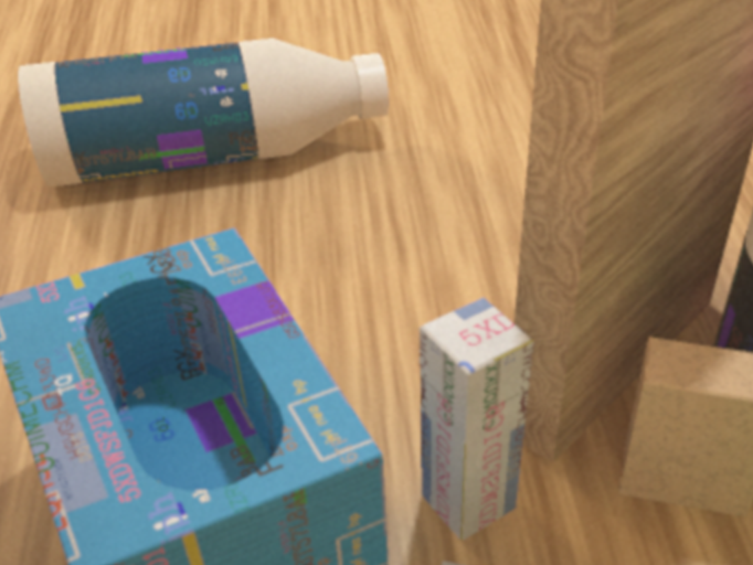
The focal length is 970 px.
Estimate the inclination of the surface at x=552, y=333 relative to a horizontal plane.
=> roughly 90°
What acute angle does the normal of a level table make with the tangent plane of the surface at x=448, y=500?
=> roughly 0°
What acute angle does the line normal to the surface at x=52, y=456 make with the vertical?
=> roughly 0°
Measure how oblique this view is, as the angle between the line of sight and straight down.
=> roughly 50°
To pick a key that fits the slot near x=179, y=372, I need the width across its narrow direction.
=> roughly 4 centimetres
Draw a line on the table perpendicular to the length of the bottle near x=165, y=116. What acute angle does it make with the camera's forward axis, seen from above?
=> roughly 12°
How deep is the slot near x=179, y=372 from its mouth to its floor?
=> roughly 4 centimetres
